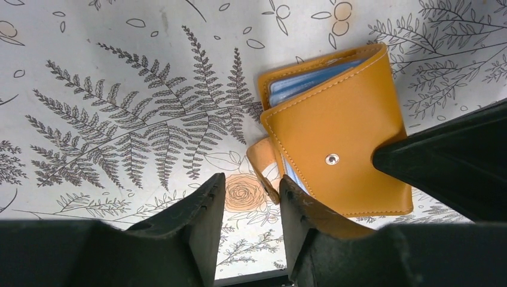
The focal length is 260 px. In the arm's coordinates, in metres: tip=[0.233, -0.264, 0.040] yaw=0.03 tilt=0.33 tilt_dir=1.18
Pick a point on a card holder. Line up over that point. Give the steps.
Card holder: pixel (328, 127)
Spot straight below the gripper: (245, 151)
Offset right in the image ≈ 0.047 m
Offset up in the image ≈ 0.025 m
Image right, in the arm's axes = (cos(yaw), sin(yaw)) = (cos(0.03), sin(0.03)) = (1.000, 0.030)
Image up, in the arm's axes = (-sin(yaw), cos(yaw)) = (-0.030, 1.000)
Move = offset right × image right + offset up × image up = 0.047 × (1.000, 0.030) + 0.025 × (-0.030, 1.000) = (0.046, 0.026) m
New position = tip + move = (0.233, -0.264) + (0.046, 0.026) = (0.279, -0.238) m
Length of the move = √(0.046² + 0.026²) = 0.053 m
Lined up before moving (within 0.02 m)? 0.053 ≥ 0.02, so no
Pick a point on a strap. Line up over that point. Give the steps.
Strap: pixel (259, 152)
Spot straight below the gripper: (245, 151)
Offset right in the image ≈ 0.009 m
Offset up in the image ≈ 0.000 m
Image right, in the arm's axes = (cos(yaw), sin(yaw)) = (cos(0.03), sin(0.03)) = (1.000, 0.030)
Image up, in the arm's axes = (-sin(yaw), cos(yaw)) = (-0.030, 1.000)
Move = offset right × image right + offset up × image up = 0.009 × (1.000, 0.030) + 0.000 × (-0.030, 1.000) = (0.009, 0.000) m
New position = tip + move = (0.233, -0.264) + (0.009, 0.000) = (0.242, -0.264) m
Length of the move = √(0.009² + 0.000²) = 0.009 m
Lined up before moving (within 0.02 m)? 0.009 < 0.02, so yes
